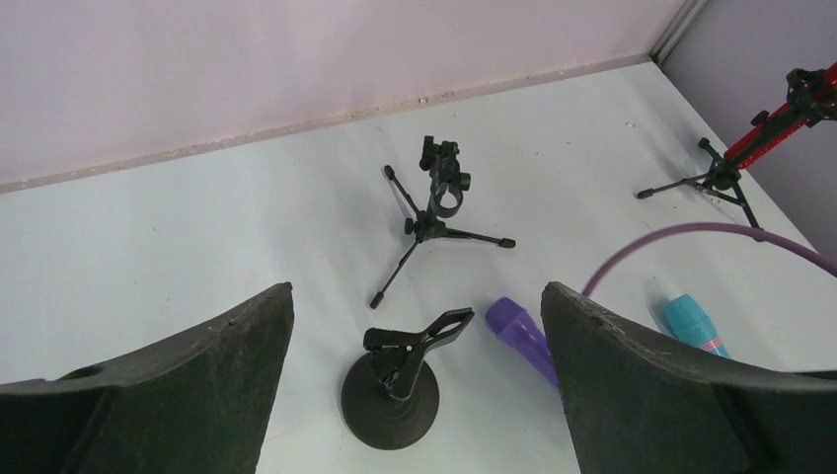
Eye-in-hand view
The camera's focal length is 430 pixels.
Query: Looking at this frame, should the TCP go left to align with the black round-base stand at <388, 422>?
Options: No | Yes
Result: Yes
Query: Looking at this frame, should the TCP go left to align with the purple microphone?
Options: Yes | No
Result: No
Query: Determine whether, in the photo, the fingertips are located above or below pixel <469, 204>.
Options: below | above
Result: below
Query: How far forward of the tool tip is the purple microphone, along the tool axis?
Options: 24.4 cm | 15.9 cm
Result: 15.9 cm
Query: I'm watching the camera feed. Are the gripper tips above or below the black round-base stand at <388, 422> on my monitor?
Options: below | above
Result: above
